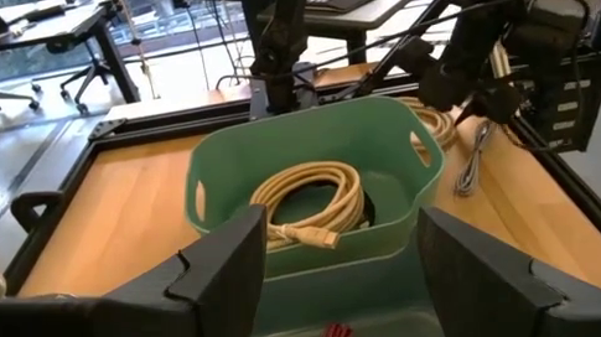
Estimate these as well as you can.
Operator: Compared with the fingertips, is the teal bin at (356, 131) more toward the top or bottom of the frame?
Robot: top
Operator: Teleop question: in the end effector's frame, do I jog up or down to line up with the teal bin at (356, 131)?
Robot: down
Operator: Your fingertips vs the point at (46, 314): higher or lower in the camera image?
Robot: higher
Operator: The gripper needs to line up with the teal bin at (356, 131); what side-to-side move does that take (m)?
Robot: right 0.058 m
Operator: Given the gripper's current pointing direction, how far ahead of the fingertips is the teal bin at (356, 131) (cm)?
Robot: 40.9 cm
